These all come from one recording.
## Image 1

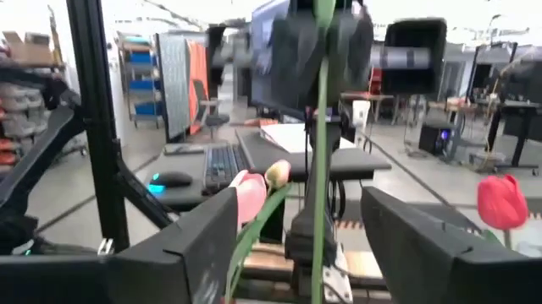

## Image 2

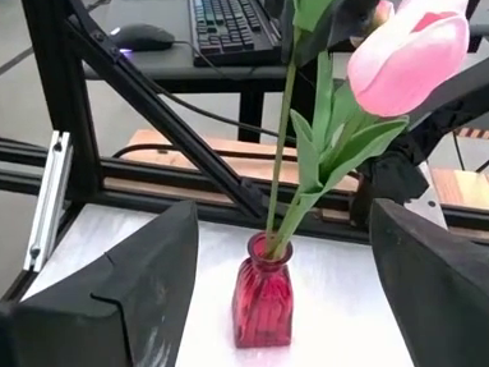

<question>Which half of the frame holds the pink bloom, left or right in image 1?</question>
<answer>right</answer>
